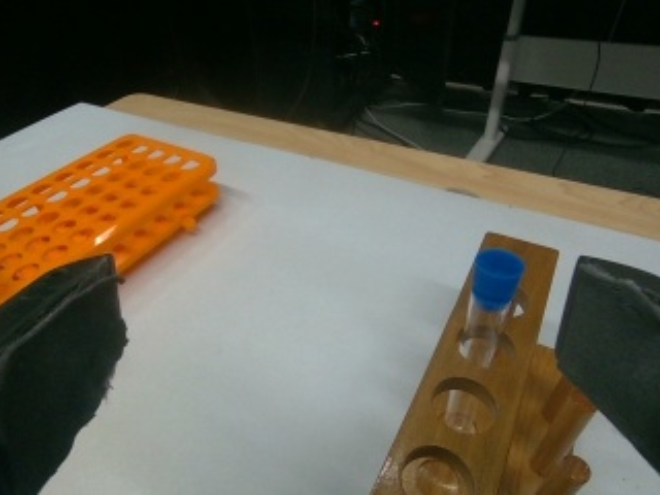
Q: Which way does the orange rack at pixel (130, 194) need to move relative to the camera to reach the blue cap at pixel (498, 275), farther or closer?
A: closer
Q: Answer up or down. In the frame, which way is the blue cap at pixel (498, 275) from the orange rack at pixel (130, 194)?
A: down
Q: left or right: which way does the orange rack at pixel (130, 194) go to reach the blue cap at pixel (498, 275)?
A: right
